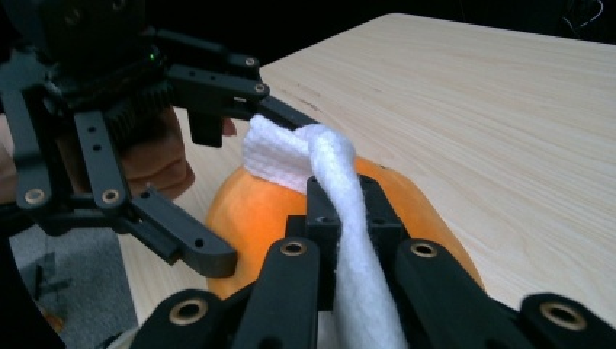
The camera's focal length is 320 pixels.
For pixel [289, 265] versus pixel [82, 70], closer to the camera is pixel [289, 265].
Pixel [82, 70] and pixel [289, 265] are 138 millimeters apart.
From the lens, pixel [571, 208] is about 231 millimeters away.
